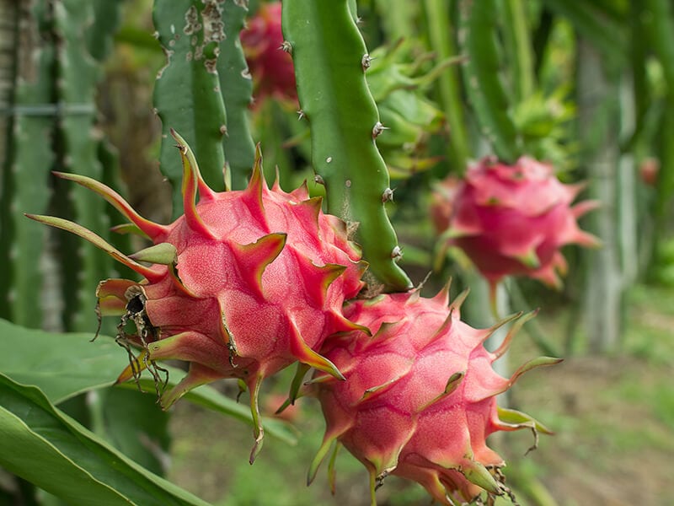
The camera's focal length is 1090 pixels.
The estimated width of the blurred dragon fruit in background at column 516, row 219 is 0.095m.
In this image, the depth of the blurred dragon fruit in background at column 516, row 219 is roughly 0.764m.
